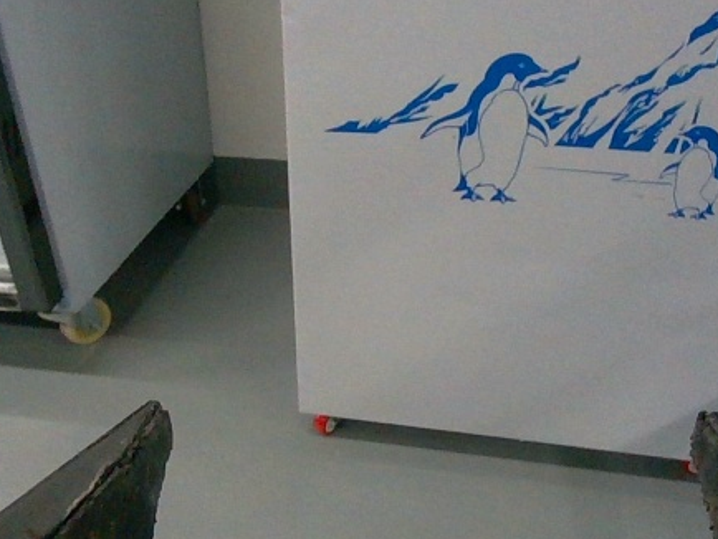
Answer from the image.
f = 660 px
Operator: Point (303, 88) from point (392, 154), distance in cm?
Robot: 9.0
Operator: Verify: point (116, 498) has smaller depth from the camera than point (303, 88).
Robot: Yes.
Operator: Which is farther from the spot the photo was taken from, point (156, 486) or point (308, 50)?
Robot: point (308, 50)
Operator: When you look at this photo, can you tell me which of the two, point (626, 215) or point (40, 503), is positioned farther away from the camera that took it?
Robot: point (626, 215)
